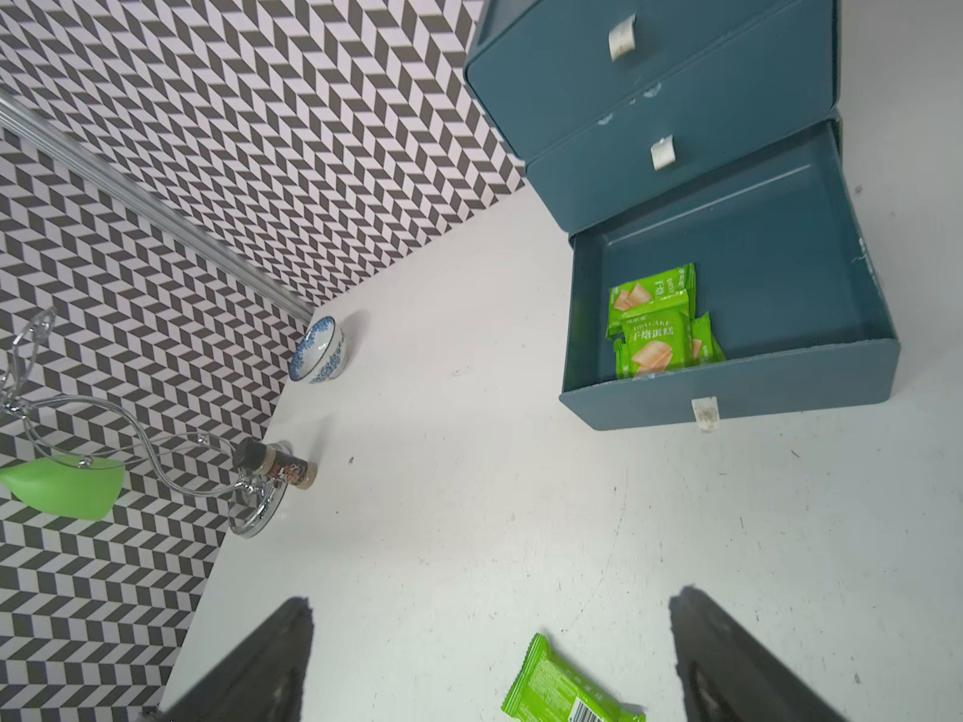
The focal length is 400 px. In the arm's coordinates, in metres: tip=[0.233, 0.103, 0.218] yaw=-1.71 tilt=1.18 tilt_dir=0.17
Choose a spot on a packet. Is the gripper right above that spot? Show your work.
Packet: pixel (564, 694)
Spot straight below the gripper: (687, 654)
Gap right in the picture ≈ -0.076 m
Gap up in the picture ≈ -0.019 m
Picture right, in the arm's axes = (cos(yaw), sin(yaw)) = (cos(-1.71), sin(-1.71)) = (-0.139, -0.990)
Picture up, in the arm's axes = (-sin(yaw), cos(yaw)) = (0.990, -0.139)
Move = gap right × picture right + gap up × picture up = -0.076 × (-0.139, -0.990) + (-0.019) × (0.990, -0.139) = (-0.008, 0.078) m
Target = tip + move = (0.233, 0.103) + (-0.008, 0.078) = (0.225, 0.181) m
Distance to move = √((-0.008)² + 0.078²) = 0.078 m
Lined up (within 0.02 m)? 0.078 ≥ 0.02, so no
